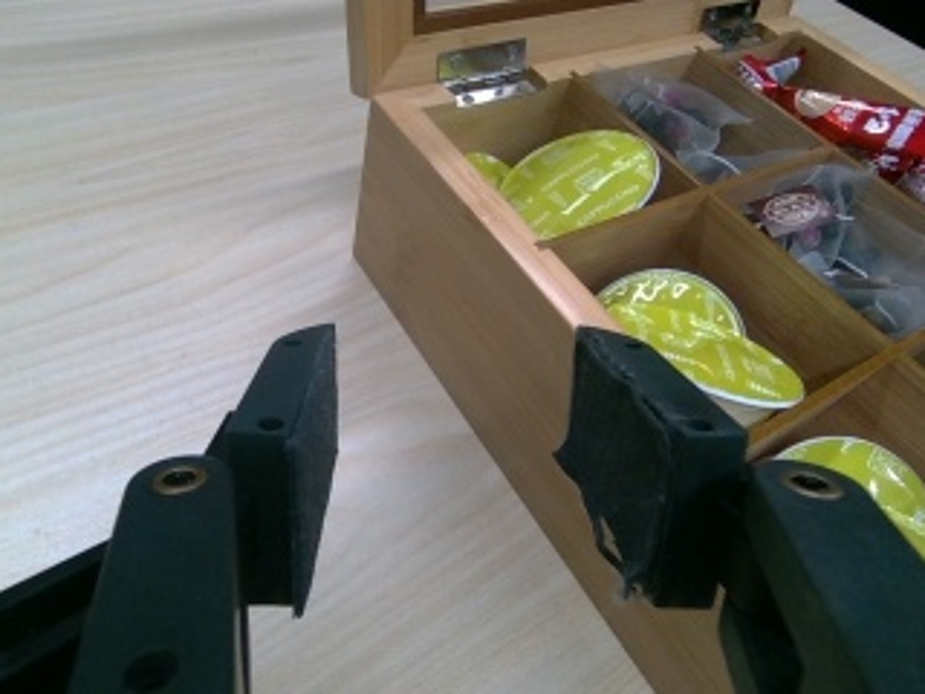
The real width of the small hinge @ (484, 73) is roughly 0.7 inches.
